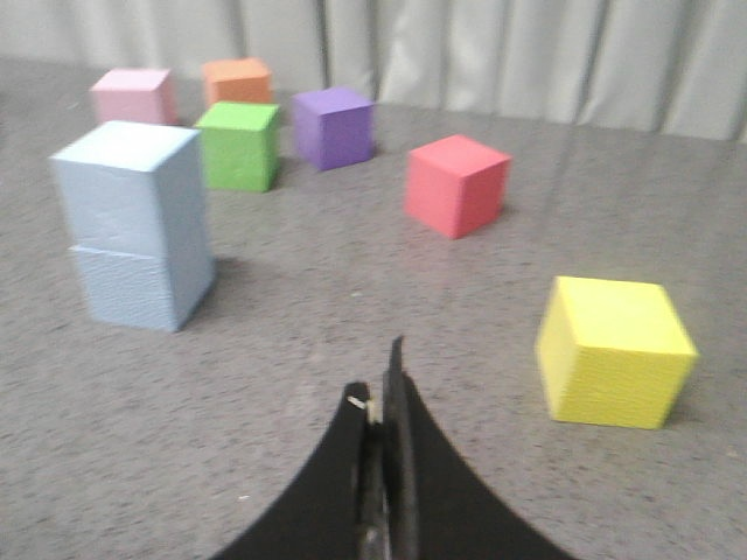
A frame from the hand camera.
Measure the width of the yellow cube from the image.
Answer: 9.7 cm
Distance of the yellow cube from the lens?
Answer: 29.7 cm
